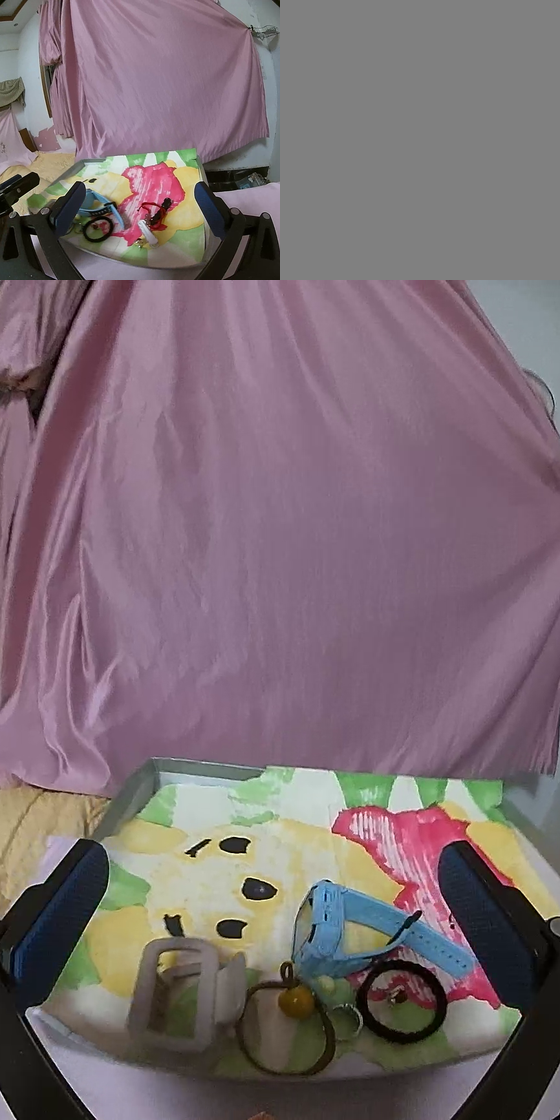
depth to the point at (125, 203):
23 cm.
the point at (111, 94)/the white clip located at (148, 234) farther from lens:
The point at (111, 94).
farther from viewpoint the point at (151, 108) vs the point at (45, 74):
The point at (45, 74).
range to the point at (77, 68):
93 cm.
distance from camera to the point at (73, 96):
97 cm.
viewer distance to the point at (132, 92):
89 cm.
